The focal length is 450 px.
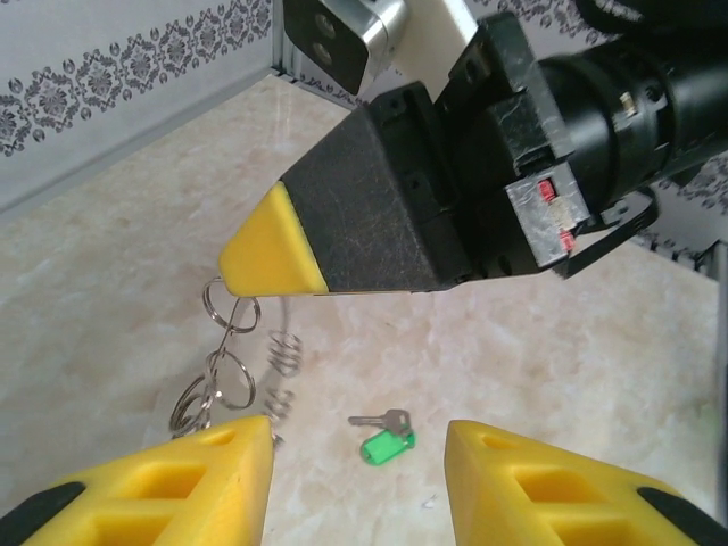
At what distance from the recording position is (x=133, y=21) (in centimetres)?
51.8

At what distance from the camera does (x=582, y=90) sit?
14.1 centimetres

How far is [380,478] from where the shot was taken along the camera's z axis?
35.3cm

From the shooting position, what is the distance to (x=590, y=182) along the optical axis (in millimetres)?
145

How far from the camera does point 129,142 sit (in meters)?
0.575

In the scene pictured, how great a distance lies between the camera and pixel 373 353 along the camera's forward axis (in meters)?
0.424

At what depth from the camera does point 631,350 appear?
1.549 ft

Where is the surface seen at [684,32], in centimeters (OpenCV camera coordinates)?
(10.7, -8.0, 14.5)

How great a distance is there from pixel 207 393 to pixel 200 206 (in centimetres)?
23.0

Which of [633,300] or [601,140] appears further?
[633,300]

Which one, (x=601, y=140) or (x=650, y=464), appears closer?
(x=601, y=140)

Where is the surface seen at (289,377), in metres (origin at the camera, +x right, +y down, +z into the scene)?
(-0.059, 0.089, 0.396)

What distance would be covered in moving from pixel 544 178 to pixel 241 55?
708mm

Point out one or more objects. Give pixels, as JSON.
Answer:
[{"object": "keyring", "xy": [233, 358]}]

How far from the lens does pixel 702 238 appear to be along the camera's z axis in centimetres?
62.3

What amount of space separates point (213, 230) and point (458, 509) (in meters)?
0.455

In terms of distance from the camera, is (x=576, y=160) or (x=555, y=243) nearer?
(x=555, y=243)

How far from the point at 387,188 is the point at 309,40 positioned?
0.085 meters
